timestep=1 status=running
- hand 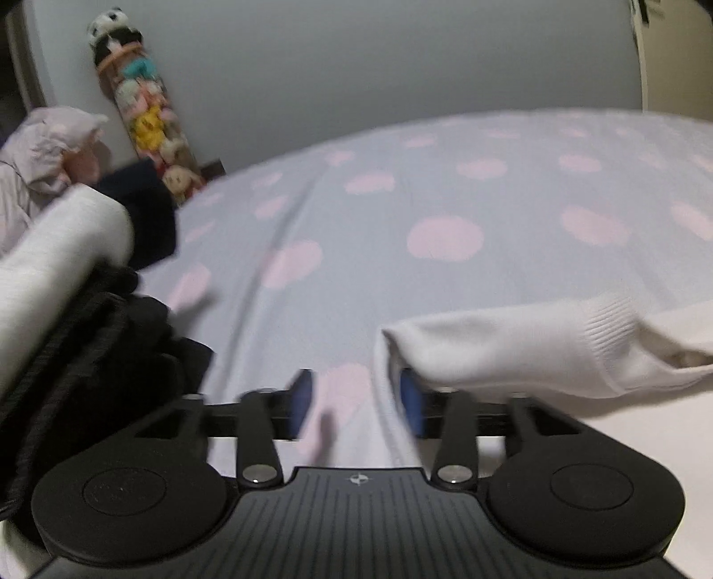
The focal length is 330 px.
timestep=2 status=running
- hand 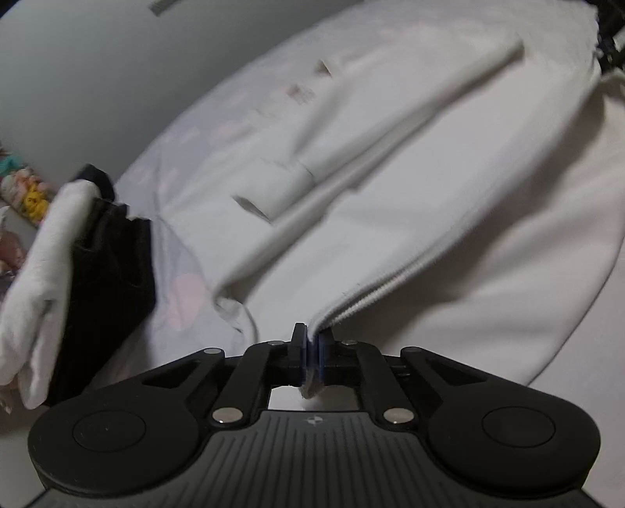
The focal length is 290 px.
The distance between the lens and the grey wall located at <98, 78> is 1009 millimetres.
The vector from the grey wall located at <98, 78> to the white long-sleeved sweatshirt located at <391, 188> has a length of 1748 millimetres.
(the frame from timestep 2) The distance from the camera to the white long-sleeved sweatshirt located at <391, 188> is 244 millimetres.
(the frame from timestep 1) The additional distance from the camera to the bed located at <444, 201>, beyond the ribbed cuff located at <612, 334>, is 230 millimetres.
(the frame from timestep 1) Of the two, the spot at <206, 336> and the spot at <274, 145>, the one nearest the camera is the spot at <206, 336>.
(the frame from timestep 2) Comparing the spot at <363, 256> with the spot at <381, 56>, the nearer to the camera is the spot at <363, 256>.
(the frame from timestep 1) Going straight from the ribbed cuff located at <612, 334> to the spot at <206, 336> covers 293 millimetres.
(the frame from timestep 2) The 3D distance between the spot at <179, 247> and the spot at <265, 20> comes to 1633 millimetres.
